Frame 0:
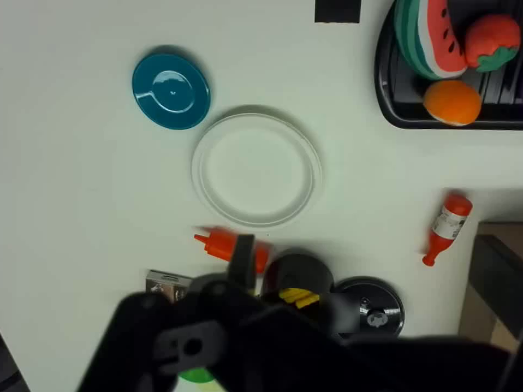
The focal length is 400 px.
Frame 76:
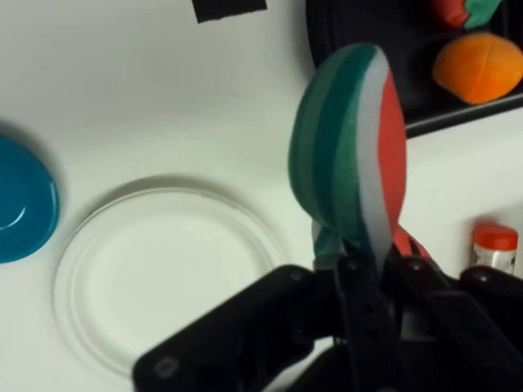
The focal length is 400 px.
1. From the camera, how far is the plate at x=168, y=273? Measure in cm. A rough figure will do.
32 cm
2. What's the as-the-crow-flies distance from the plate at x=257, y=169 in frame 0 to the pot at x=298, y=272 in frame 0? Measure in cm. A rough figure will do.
16 cm
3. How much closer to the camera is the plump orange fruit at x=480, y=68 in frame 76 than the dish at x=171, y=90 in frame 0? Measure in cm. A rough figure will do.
23 cm
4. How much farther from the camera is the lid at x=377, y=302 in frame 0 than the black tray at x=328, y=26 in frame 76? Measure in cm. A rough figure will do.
36 cm
